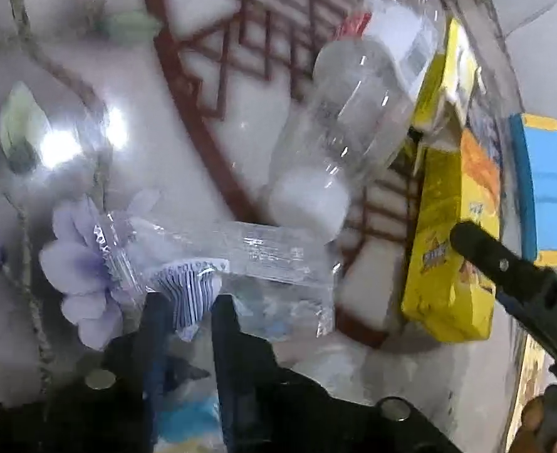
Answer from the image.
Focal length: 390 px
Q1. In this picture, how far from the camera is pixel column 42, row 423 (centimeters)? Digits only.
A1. 5.9

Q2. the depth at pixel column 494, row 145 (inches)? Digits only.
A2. 15.7

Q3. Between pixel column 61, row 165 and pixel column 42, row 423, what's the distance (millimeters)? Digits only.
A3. 90

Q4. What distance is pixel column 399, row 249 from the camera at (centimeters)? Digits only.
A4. 23.4

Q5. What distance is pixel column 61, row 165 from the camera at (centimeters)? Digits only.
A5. 11.6

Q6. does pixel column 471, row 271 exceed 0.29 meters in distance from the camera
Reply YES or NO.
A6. NO.

